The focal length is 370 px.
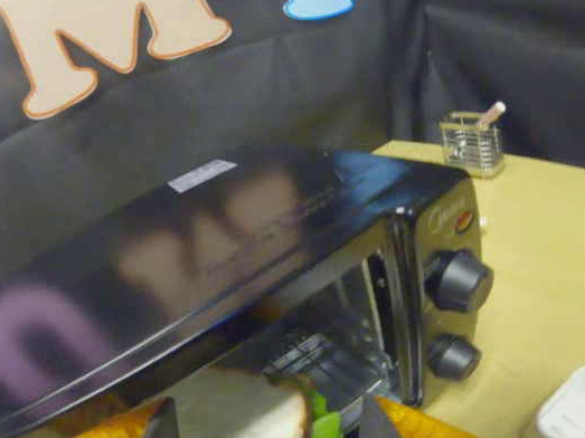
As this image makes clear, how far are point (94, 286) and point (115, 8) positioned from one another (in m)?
0.516

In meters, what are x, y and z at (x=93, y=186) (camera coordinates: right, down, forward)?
(-0.293, -0.064, 0.487)

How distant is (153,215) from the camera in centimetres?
21.8

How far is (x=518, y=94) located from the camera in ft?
2.460

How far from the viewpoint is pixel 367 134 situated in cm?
74.3

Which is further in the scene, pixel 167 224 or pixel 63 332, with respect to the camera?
pixel 167 224

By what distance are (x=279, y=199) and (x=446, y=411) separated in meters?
0.218

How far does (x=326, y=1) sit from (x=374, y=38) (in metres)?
0.143

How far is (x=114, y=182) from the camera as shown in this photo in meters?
0.504

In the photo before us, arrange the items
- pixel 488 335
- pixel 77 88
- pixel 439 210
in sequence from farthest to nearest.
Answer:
1. pixel 77 88
2. pixel 488 335
3. pixel 439 210

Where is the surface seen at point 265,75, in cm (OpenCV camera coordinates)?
(-4.2, -28.5, 58.5)

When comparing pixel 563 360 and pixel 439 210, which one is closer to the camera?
pixel 439 210

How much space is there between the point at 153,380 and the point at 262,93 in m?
0.582

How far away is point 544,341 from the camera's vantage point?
24.3 cm

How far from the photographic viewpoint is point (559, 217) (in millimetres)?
388

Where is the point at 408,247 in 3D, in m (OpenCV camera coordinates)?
(0.047, 0.012, 0.143)

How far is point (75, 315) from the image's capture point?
0.425ft

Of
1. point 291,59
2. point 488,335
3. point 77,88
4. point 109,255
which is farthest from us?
point 291,59

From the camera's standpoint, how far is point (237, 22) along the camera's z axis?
52.9 cm

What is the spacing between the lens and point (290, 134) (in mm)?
641

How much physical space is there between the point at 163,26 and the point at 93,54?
0.118 metres

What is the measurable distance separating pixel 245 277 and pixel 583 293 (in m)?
0.339

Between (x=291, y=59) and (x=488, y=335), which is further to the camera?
(x=291, y=59)
